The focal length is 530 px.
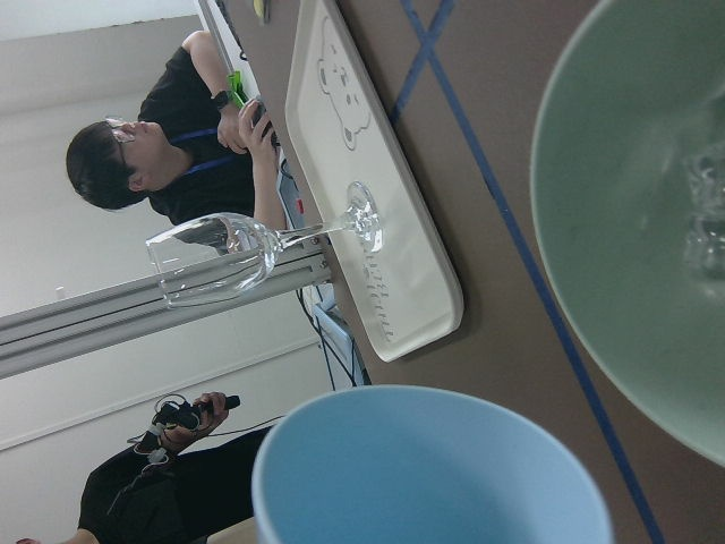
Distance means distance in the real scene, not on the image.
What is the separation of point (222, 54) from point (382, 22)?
3.838ft

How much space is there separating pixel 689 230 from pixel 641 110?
4.8cm

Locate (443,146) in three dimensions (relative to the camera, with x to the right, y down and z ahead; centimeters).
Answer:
(5.3, -8.4, 34.7)

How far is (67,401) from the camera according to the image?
7.513 ft

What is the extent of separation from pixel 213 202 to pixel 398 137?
43.65 inches

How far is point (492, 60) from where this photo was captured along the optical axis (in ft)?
0.906

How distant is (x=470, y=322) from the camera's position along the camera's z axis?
1.260 ft

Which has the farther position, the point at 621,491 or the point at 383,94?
the point at 383,94

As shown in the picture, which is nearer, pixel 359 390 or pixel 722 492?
pixel 359 390

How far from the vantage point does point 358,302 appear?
1.904ft

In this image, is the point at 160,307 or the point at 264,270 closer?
the point at 264,270

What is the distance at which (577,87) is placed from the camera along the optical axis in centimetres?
16.7

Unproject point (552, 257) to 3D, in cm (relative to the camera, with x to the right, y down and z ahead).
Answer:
(7.0, -0.6, 19.6)

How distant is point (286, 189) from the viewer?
1.081 metres

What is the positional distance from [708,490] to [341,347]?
0.856m

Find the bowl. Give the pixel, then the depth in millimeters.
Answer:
[611, 226], 196 millimeters

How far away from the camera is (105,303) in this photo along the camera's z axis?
0.596 metres

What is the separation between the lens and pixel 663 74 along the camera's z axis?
0.553ft
